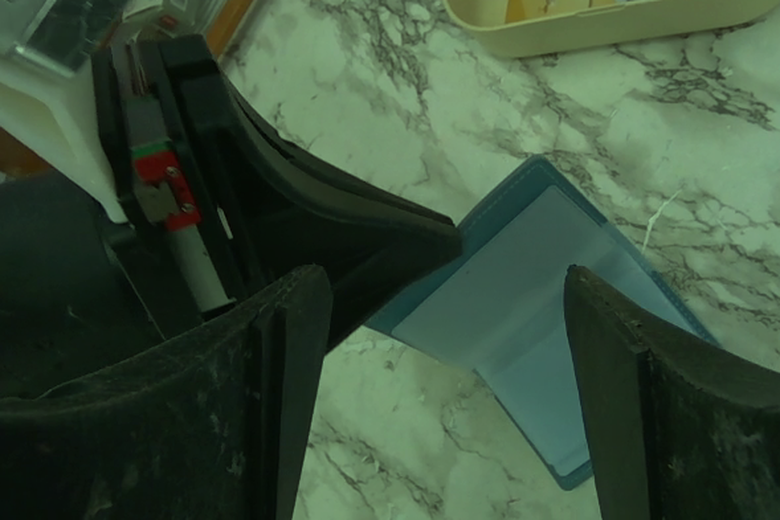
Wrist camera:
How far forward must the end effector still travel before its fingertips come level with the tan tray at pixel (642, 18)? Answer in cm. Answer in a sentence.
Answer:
That'd be 17.6 centimeters.
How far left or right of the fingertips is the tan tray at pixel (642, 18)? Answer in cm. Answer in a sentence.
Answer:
It's 9.5 centimeters right.
